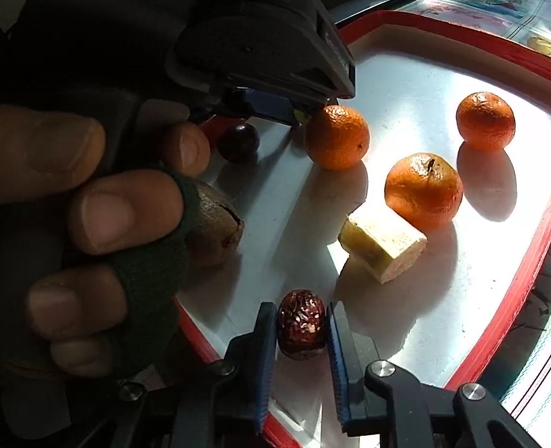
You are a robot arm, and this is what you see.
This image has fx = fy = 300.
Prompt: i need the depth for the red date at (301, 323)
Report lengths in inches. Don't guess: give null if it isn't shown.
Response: It's 4.2 inches away.

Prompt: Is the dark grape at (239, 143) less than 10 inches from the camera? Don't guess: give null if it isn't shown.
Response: yes

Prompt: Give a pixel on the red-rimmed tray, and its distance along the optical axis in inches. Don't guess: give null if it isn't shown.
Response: (529, 257), 3.4 inches

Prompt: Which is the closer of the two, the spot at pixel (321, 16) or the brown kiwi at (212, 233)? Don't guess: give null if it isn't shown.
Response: That would be the spot at pixel (321, 16).

